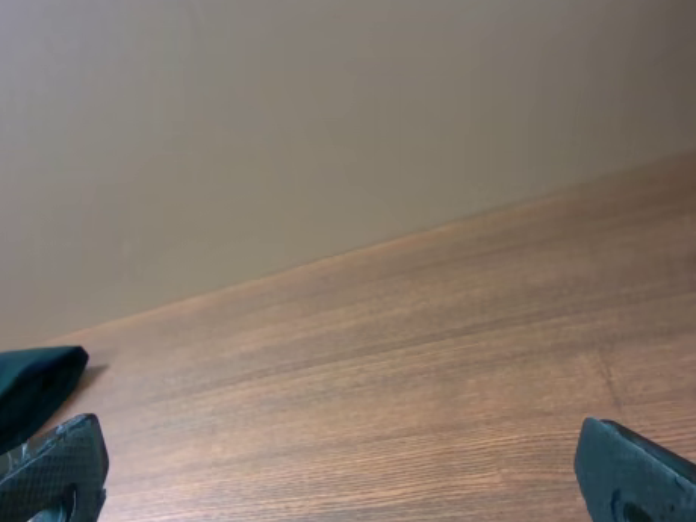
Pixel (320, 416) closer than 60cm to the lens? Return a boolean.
True
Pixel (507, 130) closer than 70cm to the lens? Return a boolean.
True
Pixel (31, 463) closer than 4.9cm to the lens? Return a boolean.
False
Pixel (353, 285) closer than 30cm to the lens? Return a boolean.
False
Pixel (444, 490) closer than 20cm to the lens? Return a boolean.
False
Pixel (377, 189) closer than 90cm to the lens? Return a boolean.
True
